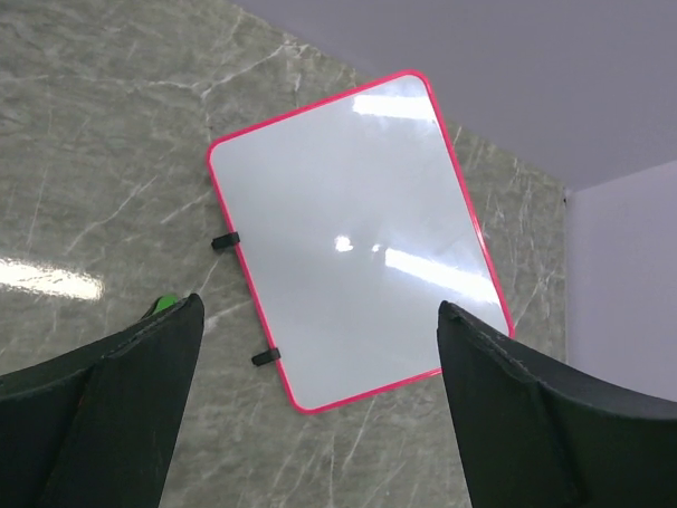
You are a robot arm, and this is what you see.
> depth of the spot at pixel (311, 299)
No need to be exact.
524 mm, roughly.
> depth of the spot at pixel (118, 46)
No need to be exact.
Depth: 522 mm.
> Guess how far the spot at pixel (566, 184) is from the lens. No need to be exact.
988 mm or so.
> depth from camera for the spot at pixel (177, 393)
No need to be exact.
About 126 mm.
